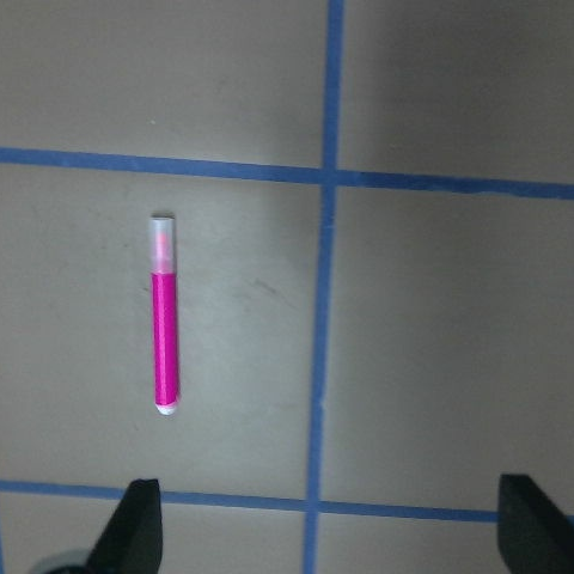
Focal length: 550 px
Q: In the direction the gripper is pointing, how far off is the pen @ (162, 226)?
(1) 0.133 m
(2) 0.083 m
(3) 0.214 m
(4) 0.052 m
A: (3)
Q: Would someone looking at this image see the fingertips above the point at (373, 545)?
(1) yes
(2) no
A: (1)
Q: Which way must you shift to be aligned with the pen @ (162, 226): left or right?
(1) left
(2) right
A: (1)
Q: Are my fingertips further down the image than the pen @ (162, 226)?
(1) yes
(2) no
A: (1)
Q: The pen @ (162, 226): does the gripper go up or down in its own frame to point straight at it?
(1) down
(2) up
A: (2)
